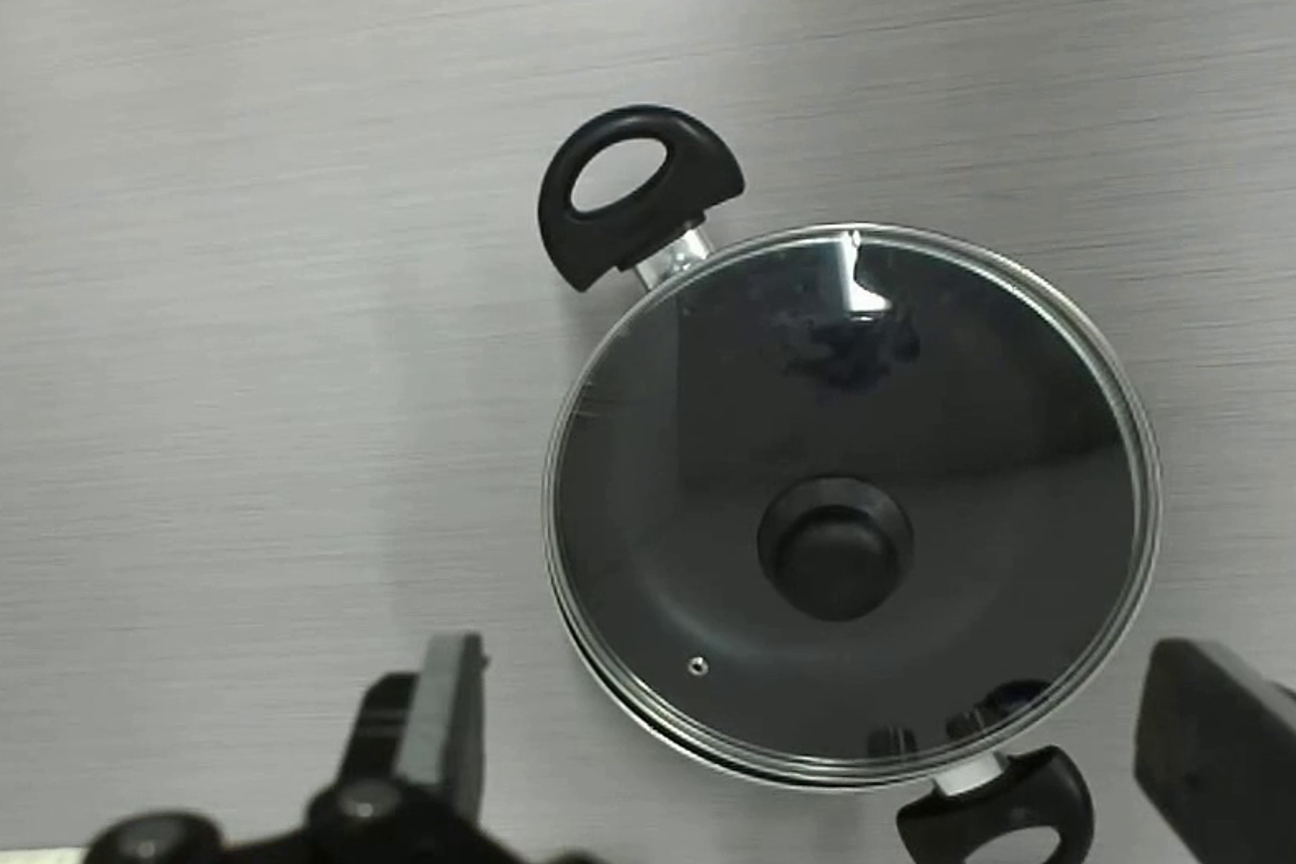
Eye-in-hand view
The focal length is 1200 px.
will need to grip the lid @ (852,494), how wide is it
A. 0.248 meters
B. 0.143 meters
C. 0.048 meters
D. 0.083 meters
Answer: A.
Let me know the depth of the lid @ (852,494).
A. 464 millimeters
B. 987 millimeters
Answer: A.
